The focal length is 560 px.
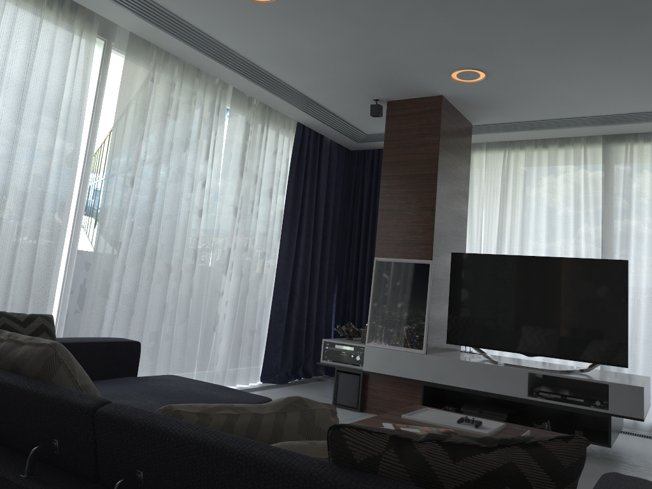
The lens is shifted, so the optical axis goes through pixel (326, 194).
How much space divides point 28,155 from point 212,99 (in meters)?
1.62

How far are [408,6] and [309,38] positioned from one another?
0.80 meters

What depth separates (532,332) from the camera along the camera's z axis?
13.1 ft

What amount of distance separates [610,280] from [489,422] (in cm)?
167

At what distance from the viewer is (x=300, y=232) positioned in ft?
18.8

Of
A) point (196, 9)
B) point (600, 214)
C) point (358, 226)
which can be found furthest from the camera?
point (358, 226)

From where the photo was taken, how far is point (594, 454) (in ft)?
12.2

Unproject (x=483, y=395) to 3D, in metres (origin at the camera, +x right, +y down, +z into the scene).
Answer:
(1.09, 1.39, 3.89)

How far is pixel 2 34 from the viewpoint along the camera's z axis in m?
3.33

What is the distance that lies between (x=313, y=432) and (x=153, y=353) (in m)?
3.25

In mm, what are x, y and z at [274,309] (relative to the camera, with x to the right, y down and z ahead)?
(-496, 1098, 5379)

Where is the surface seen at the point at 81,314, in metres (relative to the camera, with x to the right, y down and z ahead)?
(-1.70, 0.83, 3.91)

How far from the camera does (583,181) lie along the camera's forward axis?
17.4 feet

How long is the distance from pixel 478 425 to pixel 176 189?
280cm

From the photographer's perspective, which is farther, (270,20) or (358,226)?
(358,226)

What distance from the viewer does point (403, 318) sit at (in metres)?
4.34

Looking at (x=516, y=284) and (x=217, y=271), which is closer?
(x=516, y=284)

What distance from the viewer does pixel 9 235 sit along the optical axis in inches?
132

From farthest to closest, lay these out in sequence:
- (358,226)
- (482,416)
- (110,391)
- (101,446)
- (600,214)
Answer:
(358,226) > (600,214) > (482,416) > (110,391) > (101,446)

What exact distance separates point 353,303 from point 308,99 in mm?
2419

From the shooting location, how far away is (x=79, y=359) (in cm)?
298

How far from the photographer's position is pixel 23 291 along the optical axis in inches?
133

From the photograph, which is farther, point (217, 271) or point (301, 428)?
point (217, 271)
